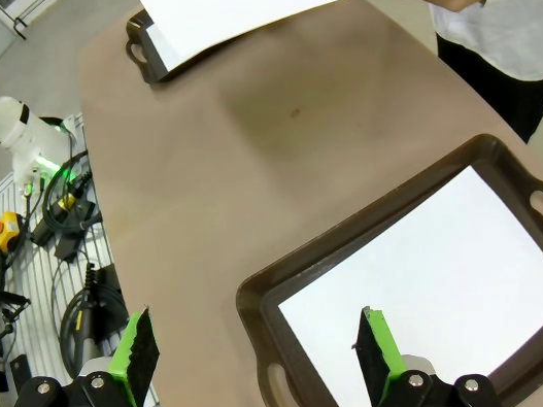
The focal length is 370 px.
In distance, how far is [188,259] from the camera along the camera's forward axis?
505mm

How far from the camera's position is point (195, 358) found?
0.445m

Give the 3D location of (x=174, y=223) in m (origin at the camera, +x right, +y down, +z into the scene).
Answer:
(-0.143, 0.029, 0.535)

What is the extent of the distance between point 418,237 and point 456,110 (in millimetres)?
197

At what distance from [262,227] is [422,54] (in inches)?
14.44

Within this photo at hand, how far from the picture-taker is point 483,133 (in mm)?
442

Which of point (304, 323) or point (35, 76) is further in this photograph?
point (35, 76)

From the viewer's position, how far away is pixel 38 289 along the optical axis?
75.7 centimetres

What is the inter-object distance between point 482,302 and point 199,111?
51.0 cm

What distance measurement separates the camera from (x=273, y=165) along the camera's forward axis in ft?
1.710

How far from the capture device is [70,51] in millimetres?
2584

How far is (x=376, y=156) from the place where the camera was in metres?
0.479

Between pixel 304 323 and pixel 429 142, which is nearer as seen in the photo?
pixel 304 323

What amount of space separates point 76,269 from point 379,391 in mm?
792

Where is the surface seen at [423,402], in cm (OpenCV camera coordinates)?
(4.1, 5.2, 8.2)

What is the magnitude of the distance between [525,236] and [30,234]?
1.040 m

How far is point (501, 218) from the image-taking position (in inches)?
15.35

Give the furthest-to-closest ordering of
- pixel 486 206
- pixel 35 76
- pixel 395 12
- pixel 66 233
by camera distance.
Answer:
pixel 35 76, pixel 395 12, pixel 66 233, pixel 486 206

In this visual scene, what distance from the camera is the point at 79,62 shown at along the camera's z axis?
82.6cm

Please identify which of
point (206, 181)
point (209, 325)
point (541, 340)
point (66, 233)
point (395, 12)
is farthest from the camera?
point (395, 12)

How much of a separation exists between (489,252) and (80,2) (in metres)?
3.967

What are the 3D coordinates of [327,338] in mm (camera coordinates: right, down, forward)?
(65, 154, 403)
